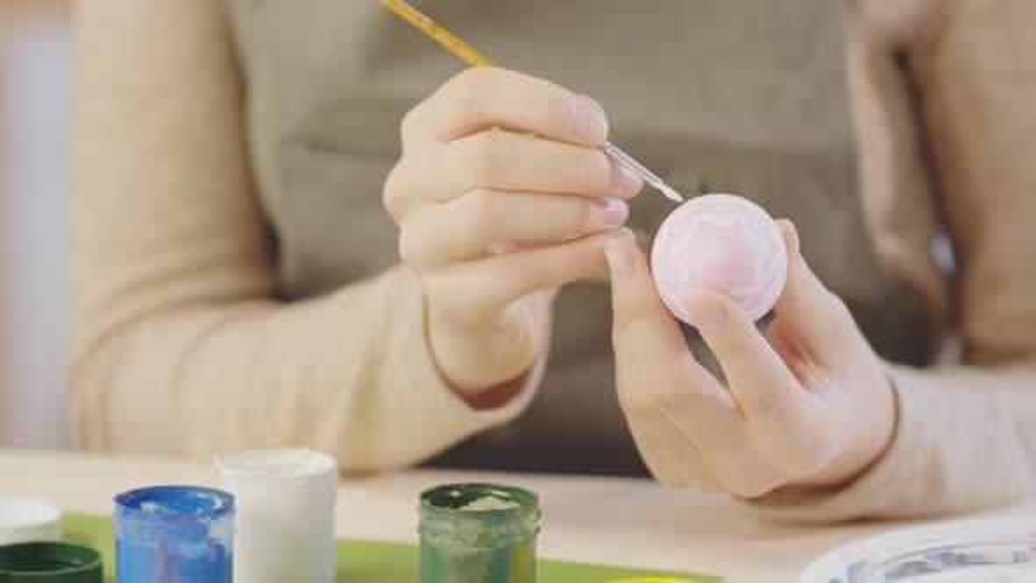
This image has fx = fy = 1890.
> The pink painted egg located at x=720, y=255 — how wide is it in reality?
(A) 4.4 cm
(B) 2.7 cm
(A)
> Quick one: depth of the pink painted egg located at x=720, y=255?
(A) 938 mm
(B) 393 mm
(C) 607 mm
(C)
